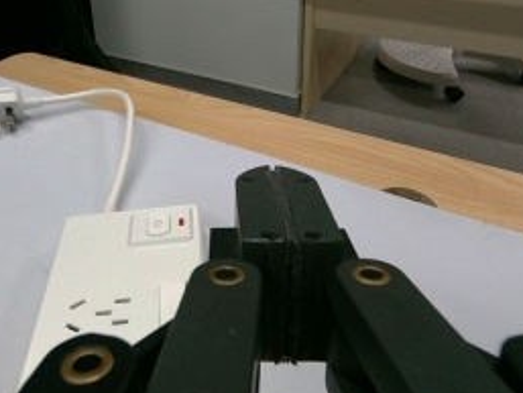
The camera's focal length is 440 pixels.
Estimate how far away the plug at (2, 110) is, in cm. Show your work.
Actual size ≈ 3.5 cm
Opposite edges: (2, 88), (2, 125)
Apparent size = 125 - 88 = 37 px
Distance = focal length × actual size / apparent size = 440 × 3.5 / 37 = 41.6 cm
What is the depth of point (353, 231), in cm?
29.0
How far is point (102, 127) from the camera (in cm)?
41.0
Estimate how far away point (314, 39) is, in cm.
143.8
